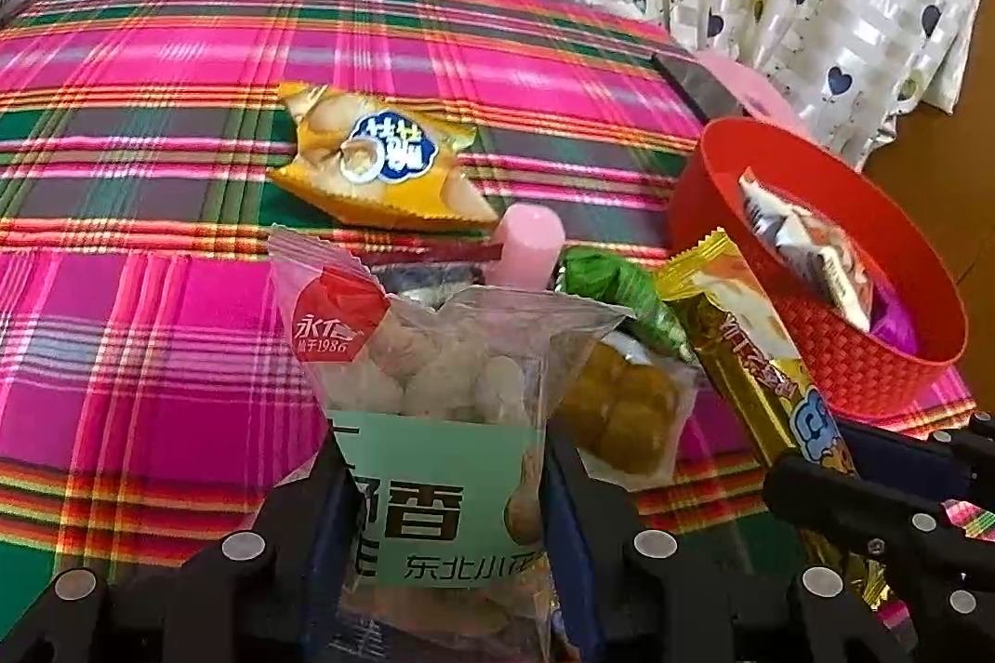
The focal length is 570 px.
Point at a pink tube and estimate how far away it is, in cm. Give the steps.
Position in the image: (530, 240)
Opposite edges: (495, 240), (560, 254)
Apparent size = sqrt((560 - 495)^2 + (254 - 240)^2) = 66 px
Physical size: about 2.7 cm
Distance from the camera = focal length * physical size / apparent size = 570 * 2.7 / 66 = 23.3 cm
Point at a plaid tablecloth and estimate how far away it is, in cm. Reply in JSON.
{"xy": [28, 319], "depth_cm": 19.4}
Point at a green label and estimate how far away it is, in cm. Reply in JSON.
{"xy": [445, 497], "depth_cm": 9.8}
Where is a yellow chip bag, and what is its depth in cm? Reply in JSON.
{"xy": [381, 156], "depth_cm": 24.0}
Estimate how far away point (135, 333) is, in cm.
20.4
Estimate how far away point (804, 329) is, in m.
0.227
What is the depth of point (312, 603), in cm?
7.1
